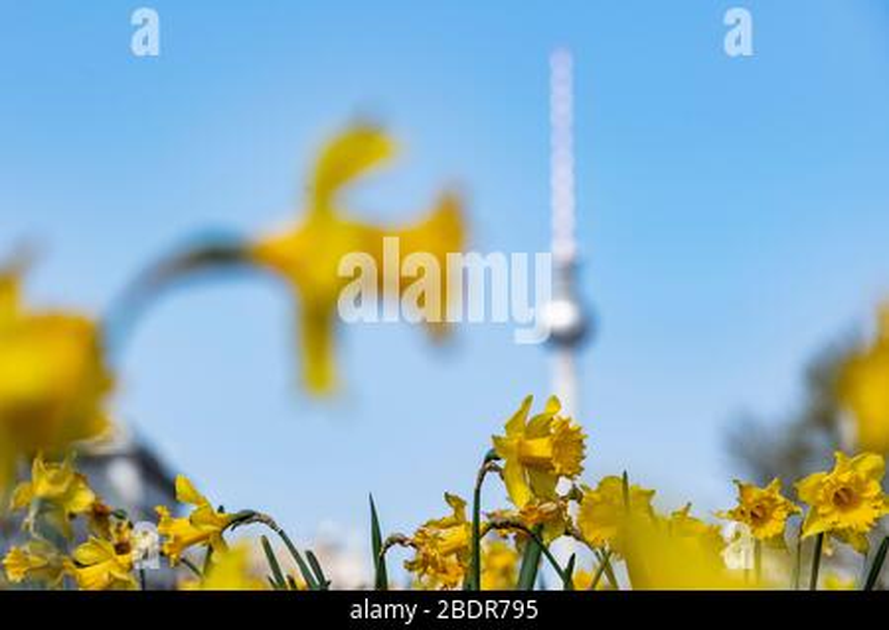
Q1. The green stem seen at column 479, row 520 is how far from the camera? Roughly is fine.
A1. 6 feet

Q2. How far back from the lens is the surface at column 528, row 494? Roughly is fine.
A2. 6 feet

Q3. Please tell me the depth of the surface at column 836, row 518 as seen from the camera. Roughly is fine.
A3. 6 feet

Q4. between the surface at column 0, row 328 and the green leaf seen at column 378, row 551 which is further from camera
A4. the green leaf seen at column 378, row 551

